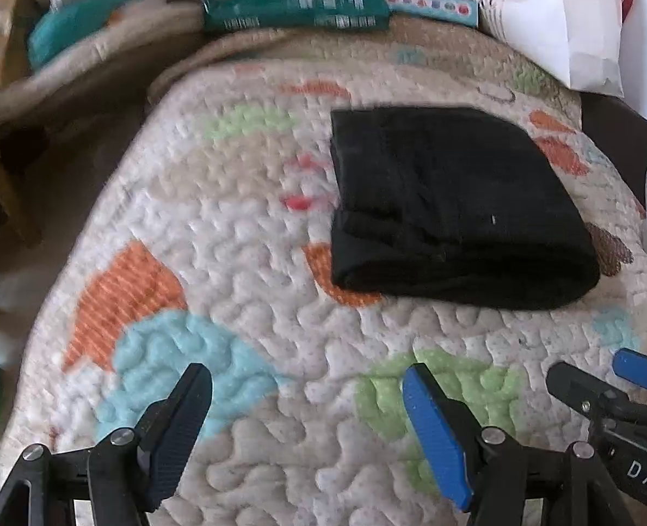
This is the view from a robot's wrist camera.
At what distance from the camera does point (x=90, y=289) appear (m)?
0.185 meters
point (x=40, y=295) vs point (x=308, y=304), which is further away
Point (x=40, y=295)
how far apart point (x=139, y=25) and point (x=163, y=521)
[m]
0.621 meters
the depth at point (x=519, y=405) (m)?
0.147 meters
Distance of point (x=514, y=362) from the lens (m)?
0.165 meters
